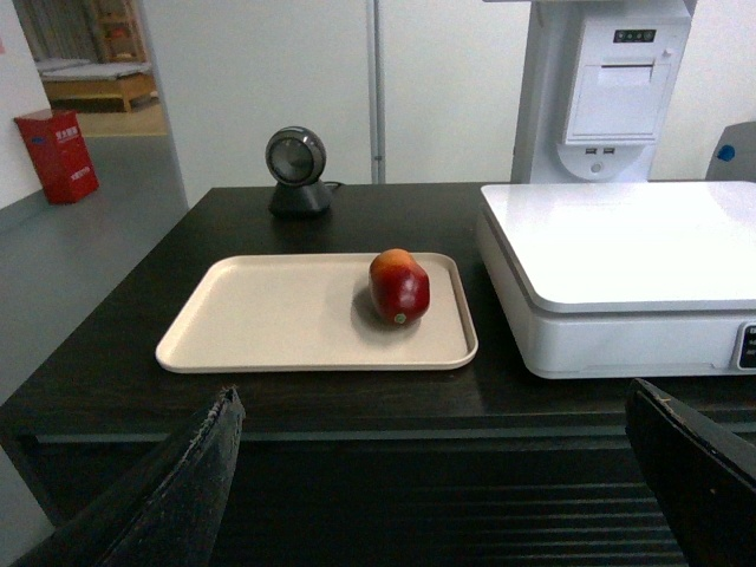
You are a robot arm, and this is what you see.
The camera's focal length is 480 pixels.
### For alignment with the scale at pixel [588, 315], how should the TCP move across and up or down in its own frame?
The in-plane displacement from the gripper axis to the scale at pixel [588, 315] amounts to 14.8 centimetres right and 13.4 centimetres down.

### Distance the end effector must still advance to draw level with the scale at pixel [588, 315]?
The gripper's remaining advance to be level with the scale at pixel [588, 315] is 23.6 centimetres.

